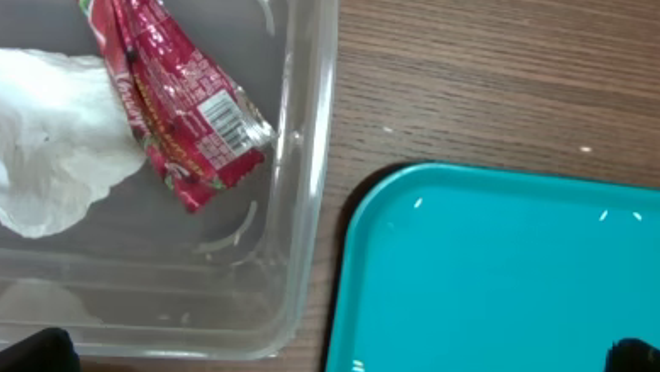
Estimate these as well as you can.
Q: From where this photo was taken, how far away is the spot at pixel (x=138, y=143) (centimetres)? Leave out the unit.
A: 27.5
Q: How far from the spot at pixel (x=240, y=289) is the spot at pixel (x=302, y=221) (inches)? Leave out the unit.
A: 4.6
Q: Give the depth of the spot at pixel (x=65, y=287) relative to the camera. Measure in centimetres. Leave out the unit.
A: 29.7
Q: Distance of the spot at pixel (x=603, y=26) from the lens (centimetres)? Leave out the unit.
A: 31.6
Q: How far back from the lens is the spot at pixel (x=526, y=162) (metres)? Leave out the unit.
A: 0.318
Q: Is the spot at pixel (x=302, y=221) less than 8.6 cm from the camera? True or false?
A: false
